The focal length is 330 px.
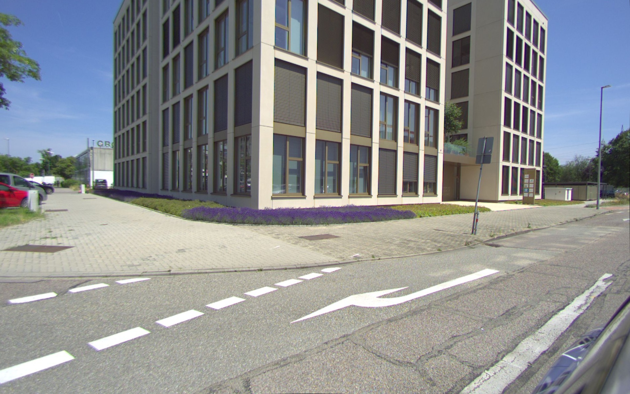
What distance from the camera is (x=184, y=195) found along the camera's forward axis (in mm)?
23187

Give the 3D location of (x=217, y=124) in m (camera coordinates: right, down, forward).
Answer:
(-5.57, -3.90, 19.38)

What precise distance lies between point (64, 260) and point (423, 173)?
2235 centimetres

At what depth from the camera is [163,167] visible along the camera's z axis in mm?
27736

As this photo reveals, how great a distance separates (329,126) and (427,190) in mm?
11291

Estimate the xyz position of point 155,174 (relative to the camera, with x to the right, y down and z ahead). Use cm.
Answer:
(-1512, -176, 3165)

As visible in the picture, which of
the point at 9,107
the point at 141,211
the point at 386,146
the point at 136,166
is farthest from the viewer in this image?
the point at 136,166

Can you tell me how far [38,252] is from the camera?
23.6 ft

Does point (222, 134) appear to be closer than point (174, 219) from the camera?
No

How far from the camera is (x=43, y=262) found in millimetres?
6492

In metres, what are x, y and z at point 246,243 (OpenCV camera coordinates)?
(-1.74, 1.31, 8.82)

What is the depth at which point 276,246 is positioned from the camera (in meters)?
8.52

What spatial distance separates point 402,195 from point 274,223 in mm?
13183

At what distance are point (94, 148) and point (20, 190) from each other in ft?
169

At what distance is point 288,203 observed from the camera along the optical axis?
16.5 m

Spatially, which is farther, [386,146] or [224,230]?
[386,146]

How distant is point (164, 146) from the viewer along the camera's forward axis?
27.3 meters

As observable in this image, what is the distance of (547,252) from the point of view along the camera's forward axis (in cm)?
866

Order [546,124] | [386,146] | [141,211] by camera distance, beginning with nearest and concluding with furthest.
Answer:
[141,211] → [386,146] → [546,124]

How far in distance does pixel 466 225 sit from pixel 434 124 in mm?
14517

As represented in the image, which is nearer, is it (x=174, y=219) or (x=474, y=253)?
(x=474, y=253)

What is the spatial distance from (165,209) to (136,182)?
2404 centimetres

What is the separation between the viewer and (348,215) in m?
13.7
